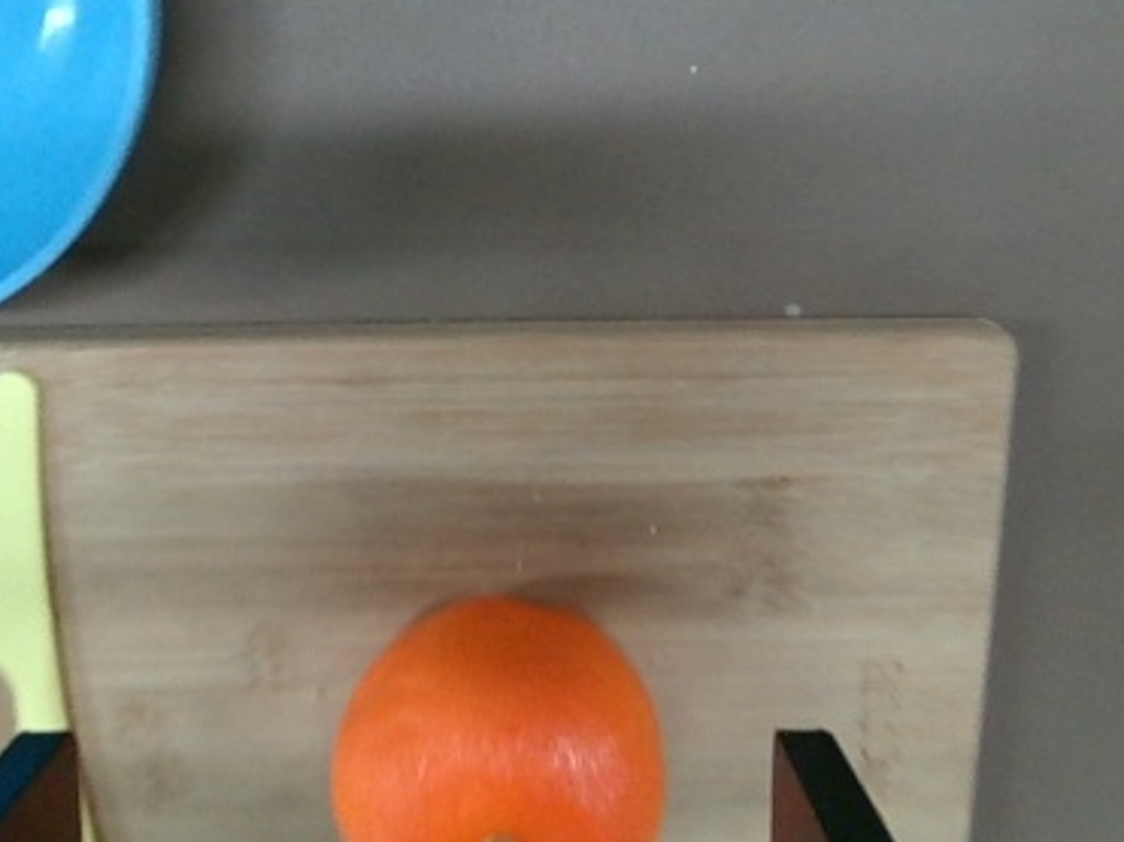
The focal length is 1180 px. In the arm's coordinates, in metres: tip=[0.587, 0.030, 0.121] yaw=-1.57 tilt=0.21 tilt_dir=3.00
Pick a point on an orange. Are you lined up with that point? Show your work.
Orange: pixel (498, 755)
Spot straight below the gripper: (473, 434)
Offset right in the picture ~ 0.007 m
Offset up in the picture ~ -0.048 m
Picture right, in the arm's axes = (cos(yaw), sin(yaw)) = (cos(-1.57), sin(-1.57)) = (0.001, -1.000)
Picture up, in the arm's axes = (-sin(yaw), cos(yaw)) = (1.000, 0.001)
Move = offset right * picture right + offset up * picture up = 0.007 * (0.001, -1.000) + (-0.048) * (1.000, 0.001) = (-0.048, -0.007) m
Target = tip + move = (0.587, 0.030) + (-0.048, -0.007) = (0.539, 0.023) m
Distance to move = sqrt((-0.048)**2 + (-0.007)**2) = 0.049 m
Lined up (within 0.02 m)? 0.049 >= 0.02, so no
